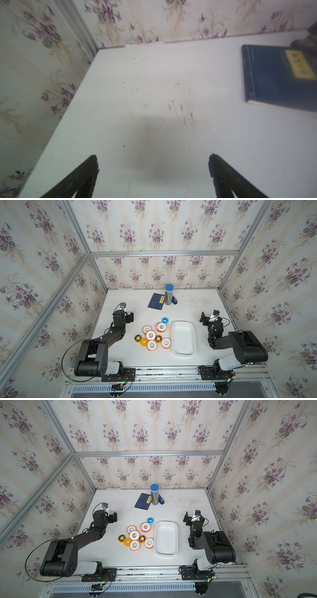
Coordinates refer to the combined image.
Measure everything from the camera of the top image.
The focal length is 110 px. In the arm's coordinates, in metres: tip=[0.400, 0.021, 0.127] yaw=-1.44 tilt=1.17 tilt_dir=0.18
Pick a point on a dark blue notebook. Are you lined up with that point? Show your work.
Dark blue notebook: pixel (274, 77)
Spot straight below the gripper: (164, 176)
Error right in the picture ≈ 0.241 m
Error up in the picture ≈ 0.157 m
Picture right, in the arm's axes = (cos(yaw), sin(yaw)) = (cos(-1.44), sin(-1.44)) = (0.130, -0.991)
Picture up, in the arm's axes = (-sin(yaw), cos(yaw)) = (0.991, 0.130)
Move = error right × picture right + error up × picture up = 0.241 × (0.130, -0.991) + 0.157 × (0.991, 0.130) = (0.187, -0.218) m
New position = tip + move = (0.400, 0.021) + (0.187, -0.218) = (0.587, -0.197) m
Distance to move = √(0.187² + (-0.218)²) = 0.287 m
Lined up (within 0.02 m)? 0.287 ≥ 0.02, so no
